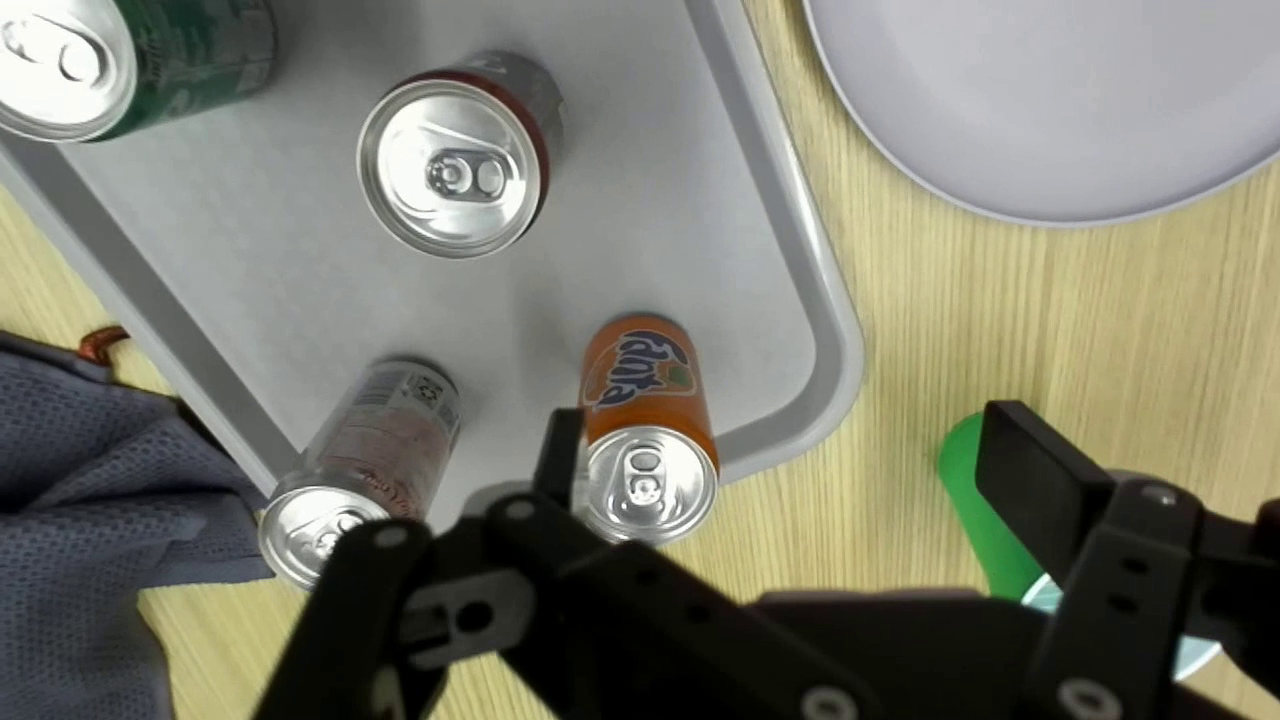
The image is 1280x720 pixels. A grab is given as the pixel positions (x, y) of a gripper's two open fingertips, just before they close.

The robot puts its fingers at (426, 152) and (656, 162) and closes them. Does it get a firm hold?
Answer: No

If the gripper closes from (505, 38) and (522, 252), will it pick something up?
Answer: Yes

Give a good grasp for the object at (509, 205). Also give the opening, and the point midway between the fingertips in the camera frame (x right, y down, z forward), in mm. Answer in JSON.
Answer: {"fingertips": [[376, 60], [553, 234]], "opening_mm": 75, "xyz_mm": [-57, -64, 236]}

